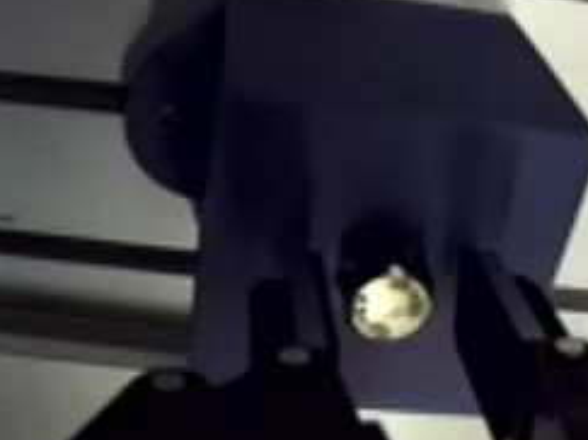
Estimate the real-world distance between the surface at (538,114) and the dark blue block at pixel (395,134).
1.2in.
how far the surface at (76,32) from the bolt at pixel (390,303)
4.4in.
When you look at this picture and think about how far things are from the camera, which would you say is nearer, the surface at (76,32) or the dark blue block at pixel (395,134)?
The dark blue block at pixel (395,134).
